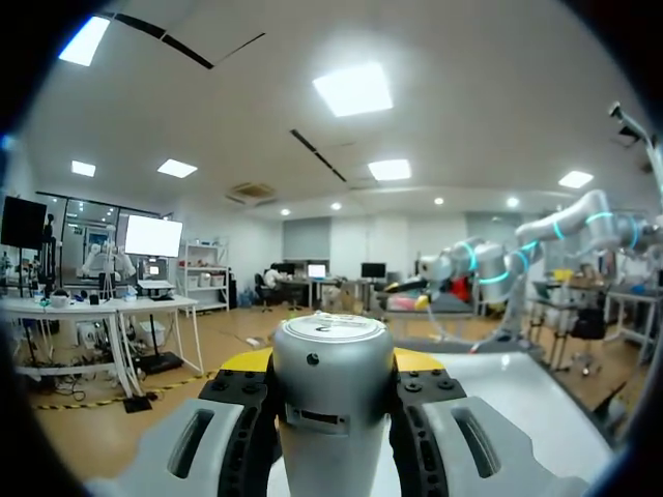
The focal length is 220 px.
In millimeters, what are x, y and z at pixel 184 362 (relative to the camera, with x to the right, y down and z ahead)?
(-1579, 1113, 1682)

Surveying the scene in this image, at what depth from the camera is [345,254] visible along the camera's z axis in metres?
5.292

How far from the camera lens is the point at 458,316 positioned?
55.77 inches

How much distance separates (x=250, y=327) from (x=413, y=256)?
3.729 meters

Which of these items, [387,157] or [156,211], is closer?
[387,157]

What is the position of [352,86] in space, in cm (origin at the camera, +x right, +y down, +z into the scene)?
(13.6, -143.6, 144.7)

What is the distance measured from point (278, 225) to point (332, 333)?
635.9 cm

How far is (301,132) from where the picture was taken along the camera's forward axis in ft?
7.521

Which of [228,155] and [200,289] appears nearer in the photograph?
[228,155]

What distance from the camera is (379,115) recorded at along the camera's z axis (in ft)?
6.444

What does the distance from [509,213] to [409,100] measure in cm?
432.6

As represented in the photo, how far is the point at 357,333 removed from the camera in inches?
3.45

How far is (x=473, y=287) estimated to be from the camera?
395.2 centimetres

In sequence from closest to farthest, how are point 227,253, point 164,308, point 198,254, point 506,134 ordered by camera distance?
point 164,308
point 506,134
point 198,254
point 227,253

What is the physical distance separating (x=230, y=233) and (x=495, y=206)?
639.1 cm

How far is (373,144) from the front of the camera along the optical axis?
2574 millimetres

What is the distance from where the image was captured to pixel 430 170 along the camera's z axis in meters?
3.127

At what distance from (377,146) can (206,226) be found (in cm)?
400.8

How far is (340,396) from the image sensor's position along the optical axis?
0.240ft

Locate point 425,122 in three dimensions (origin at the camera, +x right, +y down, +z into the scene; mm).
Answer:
(987, -1490, 1978)

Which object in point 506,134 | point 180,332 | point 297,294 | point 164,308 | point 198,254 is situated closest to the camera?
point 164,308

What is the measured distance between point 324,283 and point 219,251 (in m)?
2.687

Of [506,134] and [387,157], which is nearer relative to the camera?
[506,134]
